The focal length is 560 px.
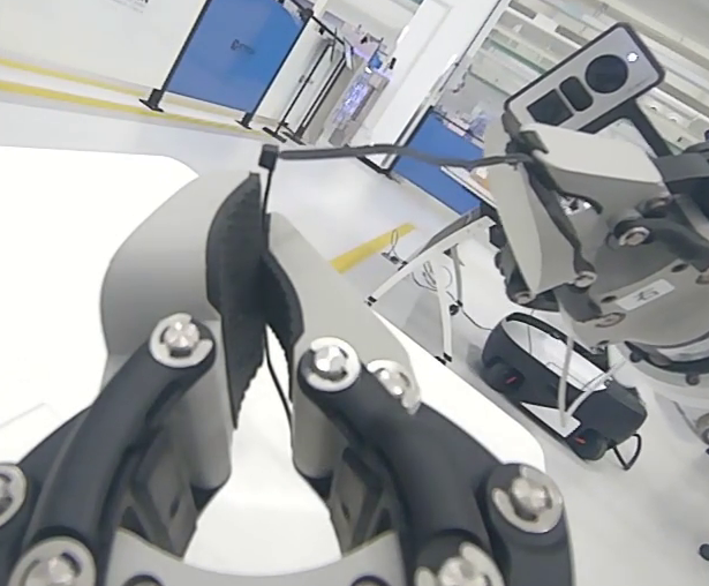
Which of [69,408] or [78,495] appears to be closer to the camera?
[78,495]

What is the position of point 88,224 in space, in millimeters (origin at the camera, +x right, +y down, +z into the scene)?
(-230, -58, 449)

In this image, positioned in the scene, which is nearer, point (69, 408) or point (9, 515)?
point (9, 515)

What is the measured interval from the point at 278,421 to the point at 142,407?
1.098 ft

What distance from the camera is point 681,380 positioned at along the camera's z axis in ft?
0.91

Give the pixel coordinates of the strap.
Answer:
(331,153)

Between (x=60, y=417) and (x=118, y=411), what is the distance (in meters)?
0.24

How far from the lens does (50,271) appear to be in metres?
0.36

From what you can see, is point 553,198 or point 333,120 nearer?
point 553,198

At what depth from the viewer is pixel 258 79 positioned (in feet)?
13.28

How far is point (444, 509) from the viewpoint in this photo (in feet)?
0.24

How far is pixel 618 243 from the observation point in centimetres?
19.4

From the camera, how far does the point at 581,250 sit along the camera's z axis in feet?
0.61

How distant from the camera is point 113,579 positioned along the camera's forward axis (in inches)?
2.46

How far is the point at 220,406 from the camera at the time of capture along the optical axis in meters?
0.09

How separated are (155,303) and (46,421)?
0.23 m

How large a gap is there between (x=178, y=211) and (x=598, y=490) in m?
3.11

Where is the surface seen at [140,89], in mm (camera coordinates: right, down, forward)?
(-1285, -1232, 3079)
